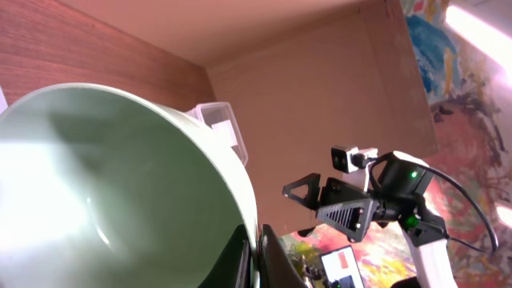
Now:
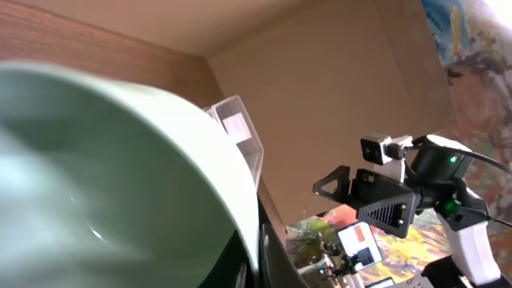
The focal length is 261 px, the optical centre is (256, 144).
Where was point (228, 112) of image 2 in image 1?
[218, 118]
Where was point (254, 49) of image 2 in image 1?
[252, 63]
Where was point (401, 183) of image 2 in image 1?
[364, 192]
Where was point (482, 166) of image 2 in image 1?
[467, 204]
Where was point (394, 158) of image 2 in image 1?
[359, 167]
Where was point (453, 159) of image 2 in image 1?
[414, 174]
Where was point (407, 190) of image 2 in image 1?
[366, 196]
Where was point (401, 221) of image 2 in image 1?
[358, 225]
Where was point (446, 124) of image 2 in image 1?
[428, 153]
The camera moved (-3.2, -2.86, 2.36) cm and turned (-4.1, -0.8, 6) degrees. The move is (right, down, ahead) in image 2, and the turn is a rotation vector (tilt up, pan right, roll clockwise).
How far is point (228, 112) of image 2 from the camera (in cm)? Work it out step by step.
Match in image 1: (218, 118)
Lens distortion: small
Without the rotation = (218, 118) rotated by (4.1, 0.8, -6) degrees = (218, 103)
Parallax in x = 218 - 228 = -10 px
Pixels from centre = 218 - 256 = -38 px
Depth = (focal length · move right - pixels from centre · move ahead) / parallax = (261 · (-3.2) - (-38) · 2.36) / (-10) = (-835.2 - (-89.68)) / (-10) = -745.52 / (-10) = 74.6 cm
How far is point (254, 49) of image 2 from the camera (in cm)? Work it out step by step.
Match in image 1: (252, 63)
Lens distortion: small
Without the rotation = (252, 63) rotated by (4.1, 0.8, -6) degrees = (246, 43)
Parallax in x = 246 - 254 = -8 px, too small to triangulate
Estimated depth ≈ 96.0 cm
